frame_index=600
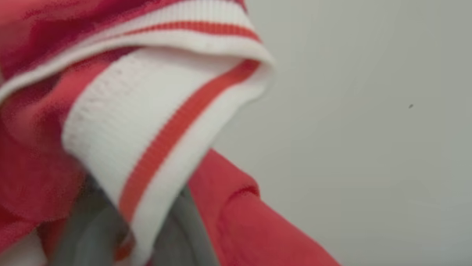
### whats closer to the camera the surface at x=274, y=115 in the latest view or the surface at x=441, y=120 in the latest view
The surface at x=274, y=115 in the latest view.

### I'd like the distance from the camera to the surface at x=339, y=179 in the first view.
Approx. 19.6 inches.

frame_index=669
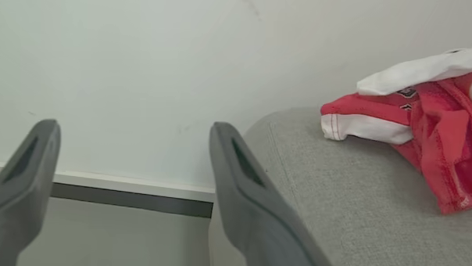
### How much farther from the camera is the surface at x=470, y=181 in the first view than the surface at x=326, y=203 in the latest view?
8.1 inches.

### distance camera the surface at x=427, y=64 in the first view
Approx. 19.0 inches.

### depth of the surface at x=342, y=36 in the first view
Approx. 16.9 inches.

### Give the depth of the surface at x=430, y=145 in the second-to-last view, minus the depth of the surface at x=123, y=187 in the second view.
-8.0 inches.

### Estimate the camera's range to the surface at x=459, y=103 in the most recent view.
Approx. 15.2 inches.

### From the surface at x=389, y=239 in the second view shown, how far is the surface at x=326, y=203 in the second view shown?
Approx. 2.3 inches.

